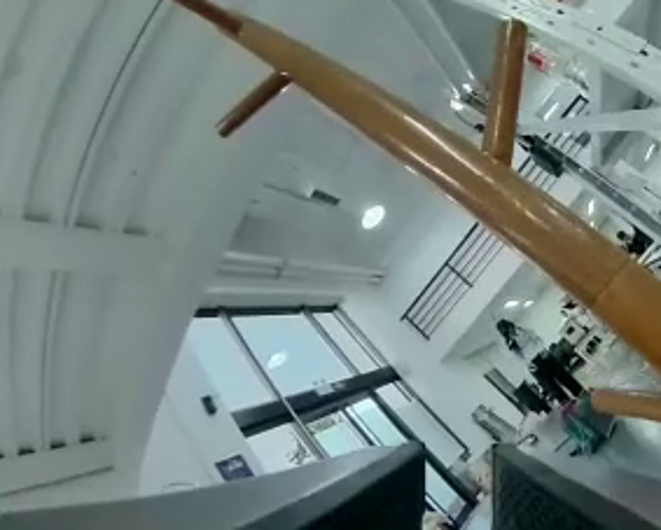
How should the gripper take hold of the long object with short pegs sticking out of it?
Around its main shaft, between pegs

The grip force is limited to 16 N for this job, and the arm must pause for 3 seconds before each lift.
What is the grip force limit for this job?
The grip force limit is 16 N.

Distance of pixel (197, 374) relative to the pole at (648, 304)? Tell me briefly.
They're about 416 cm apart.

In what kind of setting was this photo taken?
Indoors, in a high-ceilinged building

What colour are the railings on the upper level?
Black

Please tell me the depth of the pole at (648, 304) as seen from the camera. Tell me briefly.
It's 10 cm away.

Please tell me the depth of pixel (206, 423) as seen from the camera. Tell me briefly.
Roughly 338 cm.

